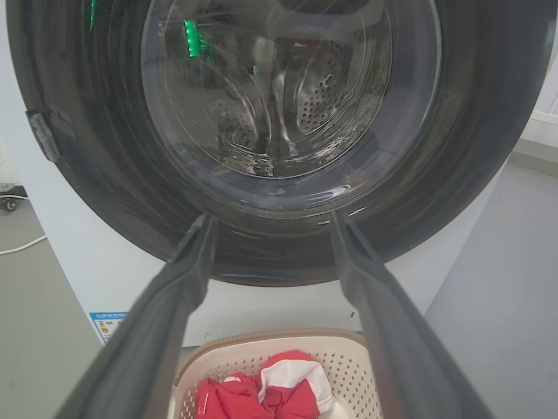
1. Work out how far the point at (536, 286) is from the camera's viewpoint. (Unit: cm)
Depth: 72.3 cm.
2. Would you say the point at (334, 394) or the point at (508, 54) is farther from the camera?
I think the point at (334, 394).
3. Range to the point at (96, 159), in cm?
Somewhere near 28.2 cm.
